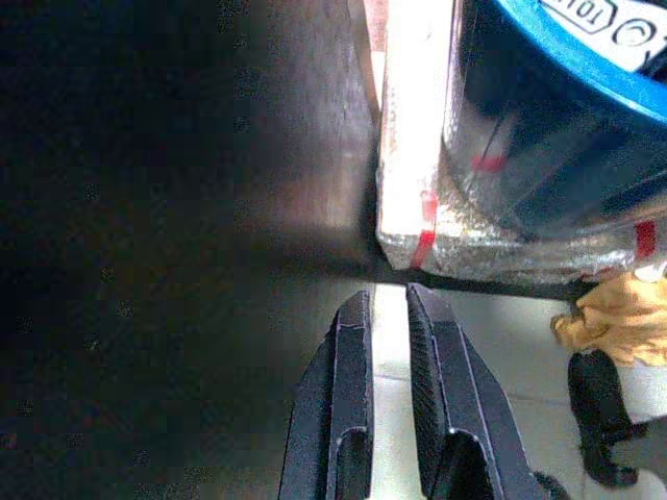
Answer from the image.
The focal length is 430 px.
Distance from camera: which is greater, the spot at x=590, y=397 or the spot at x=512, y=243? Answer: The spot at x=590, y=397
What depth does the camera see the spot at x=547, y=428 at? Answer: 24.3 inches
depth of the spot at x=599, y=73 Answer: 6.5 inches
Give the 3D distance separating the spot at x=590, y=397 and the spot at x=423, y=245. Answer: 13.8 inches
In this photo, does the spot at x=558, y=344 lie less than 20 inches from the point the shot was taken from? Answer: No
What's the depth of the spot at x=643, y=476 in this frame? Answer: 23.1 inches
